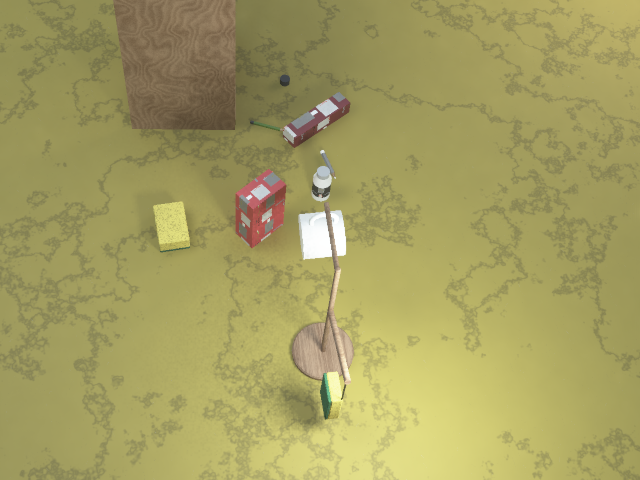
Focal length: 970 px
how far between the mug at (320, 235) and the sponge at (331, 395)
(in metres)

0.31

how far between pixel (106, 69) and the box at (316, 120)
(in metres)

0.56

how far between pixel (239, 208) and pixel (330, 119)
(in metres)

0.41

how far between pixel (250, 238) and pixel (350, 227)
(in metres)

0.24

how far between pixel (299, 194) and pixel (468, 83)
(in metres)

0.57

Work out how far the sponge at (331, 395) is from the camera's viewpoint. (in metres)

1.87

